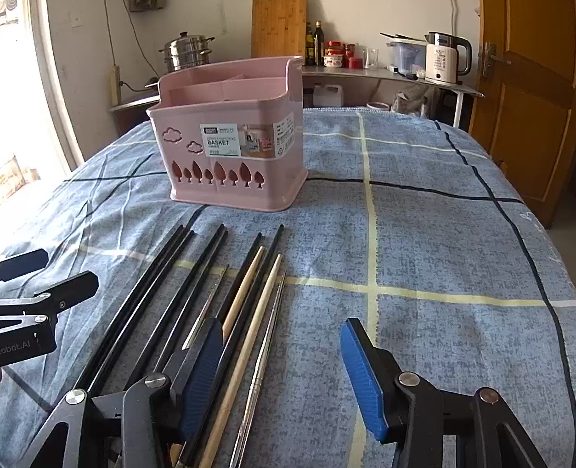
| depth at point (255, 131) | 229 mm |
| point (345, 20) vs point (132, 324) farther | point (345, 20) |
| distance point (165, 235) to point (255, 131) | 129 mm |
